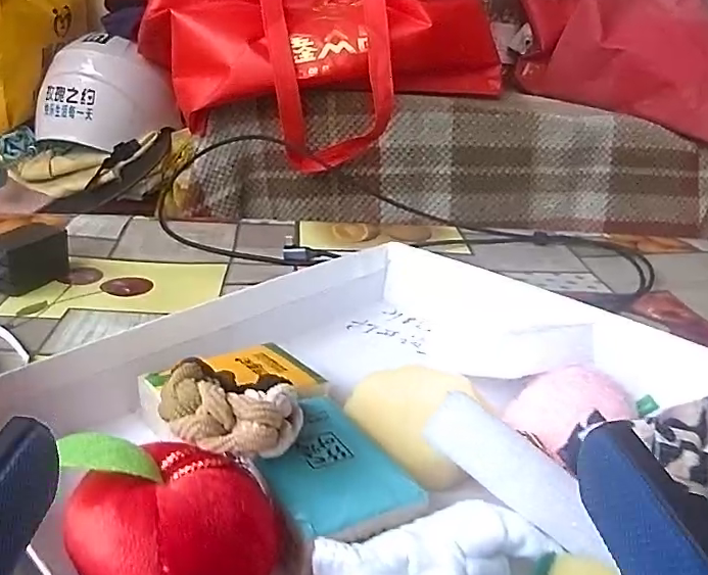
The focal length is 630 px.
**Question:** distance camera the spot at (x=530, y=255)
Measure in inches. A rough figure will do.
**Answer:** 23 in.

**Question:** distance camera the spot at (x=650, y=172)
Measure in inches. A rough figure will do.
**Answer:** 27 in.

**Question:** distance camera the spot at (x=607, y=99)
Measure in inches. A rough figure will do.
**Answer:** 28 in.

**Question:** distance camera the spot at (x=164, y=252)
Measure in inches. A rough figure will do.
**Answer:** 20 in.

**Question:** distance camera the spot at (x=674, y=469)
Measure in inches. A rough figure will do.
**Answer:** 7 in.

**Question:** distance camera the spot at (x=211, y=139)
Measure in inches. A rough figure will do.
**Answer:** 27 in.

